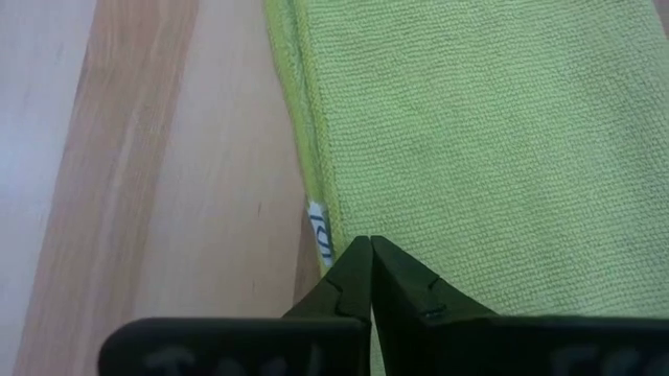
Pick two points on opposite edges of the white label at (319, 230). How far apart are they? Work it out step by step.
Physical span ≈ 2.3 cm
Endpoints: (314, 202), (325, 265)
Span in pixels = √((325 - 314)² + (265 - 202)²) = 64 px
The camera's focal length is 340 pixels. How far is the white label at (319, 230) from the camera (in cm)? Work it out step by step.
Distance = focal length · physical span / span in pixels = 340 · 2.3 / 64 = 12.2 cm
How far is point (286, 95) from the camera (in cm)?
12.9
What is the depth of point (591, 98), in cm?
13.3
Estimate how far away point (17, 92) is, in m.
0.125
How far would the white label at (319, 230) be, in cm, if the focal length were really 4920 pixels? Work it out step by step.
Distance = focal length · physical span / span in pixels = 4920 · 2.3 / 64 = 176.8 cm
